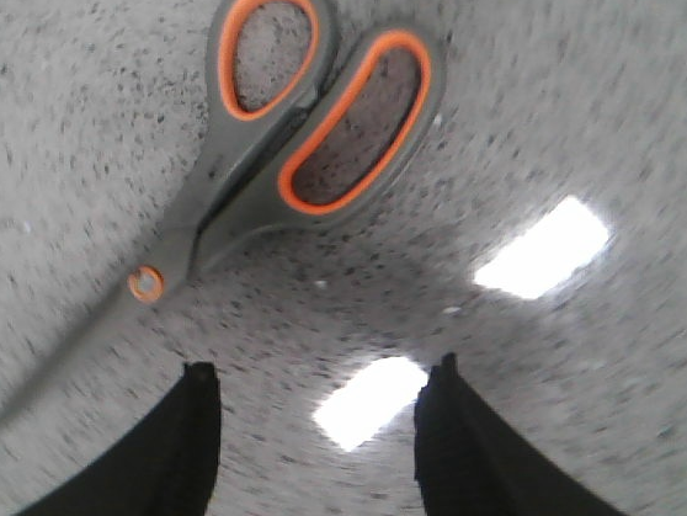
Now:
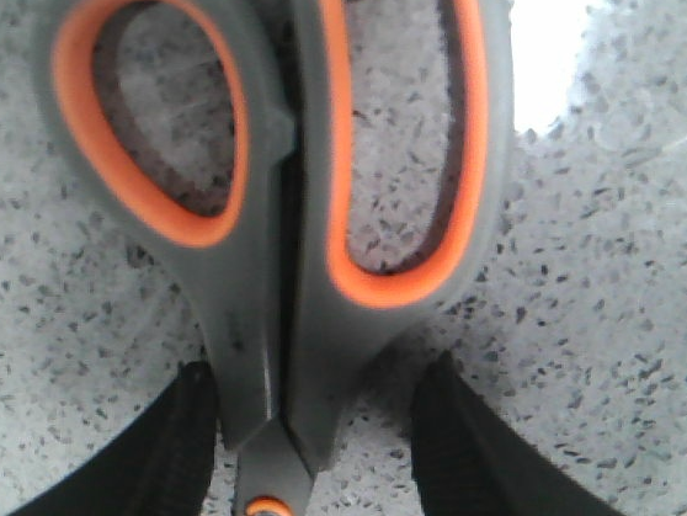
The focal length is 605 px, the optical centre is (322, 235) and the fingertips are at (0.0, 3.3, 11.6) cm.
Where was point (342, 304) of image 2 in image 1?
[274, 191]
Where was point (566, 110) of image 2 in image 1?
[432, 188]
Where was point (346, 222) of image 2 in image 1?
[304, 159]
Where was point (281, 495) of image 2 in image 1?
[164, 274]
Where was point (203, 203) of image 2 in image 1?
[249, 106]
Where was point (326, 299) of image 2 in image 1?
[267, 183]
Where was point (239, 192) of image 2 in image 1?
[268, 109]
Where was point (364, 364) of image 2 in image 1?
[260, 231]
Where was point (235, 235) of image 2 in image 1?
[251, 124]
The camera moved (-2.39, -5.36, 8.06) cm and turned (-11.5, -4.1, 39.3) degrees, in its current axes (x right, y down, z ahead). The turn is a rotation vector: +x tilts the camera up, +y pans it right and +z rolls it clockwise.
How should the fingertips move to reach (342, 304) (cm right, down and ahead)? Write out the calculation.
In image 1: (274, 191)
Lens distortion: small
Corrected for the turn = (274, 191) rotated by (11.5, 4.1, -39.3) degrees = (255, 103)
Disparity in y = 103 - 304 = -201 px
Pixels from centre = 103 - 235 = -132 px
Depth = (focal length * move down - pixels from centre * move ahead) / disparity = (605 * (-5.36) - (-132) * 8.06) / (-201) = (-3242.8 - (-1063.92)) / (-201) = -2178.88 / (-201) = 10.8 cm
Right of the camera = (x - centre x) * depth / focal length = (342 - 322) * 10.8 / 605 = 0.4 cm
Down from the camera = (y - centre y) * depth / focal length = (304 - 235) * 10.8 / 605 = 1.2 cm
Offset = (right, down, depth) - fingertips = (0.4, 1.2, 10.8) - (0.0, 3.3, 11.6) = (0.4, -2.1, -0.8) cm
Would the fingertips close on that exact spot? no
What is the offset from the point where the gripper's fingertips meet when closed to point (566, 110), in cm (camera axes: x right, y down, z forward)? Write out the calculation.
In image 1: (432, 188)
Lens distortion: small
Corrected for the turn = (432, 188) rotated by (11.5, 4.1, -39.3) degrees = (380, -9)
Disparity in x = 380 - 566 = -186 px
Pixels from centre = 380 - 322 = 58 px
Depth = (focal length * move right - pixels from centre * move ahead) / disparity = (605 * (-2.39) - 58 * 8.06) / (-186) = (-1445.95 - 467.48) / (-186) = -1913.43 / (-186) = 10.3 cm
Right of the camera = (x - centre x) * depth / focal length = (566 - 322) * 10.3 / 605 = 4.2 cm
Down from the camera = (y - centre y) * depth / focal length = (110 - 235) * 10.3 / 605 = -2.1 cm
Offset = (right, down, depth) - fingertips = (4.2, -2.1, 10.3) - (0.0, 3.3, 11.6) = (4.2, -5.4, -1.3) cm
Would the fingertips close on that exact spot? no
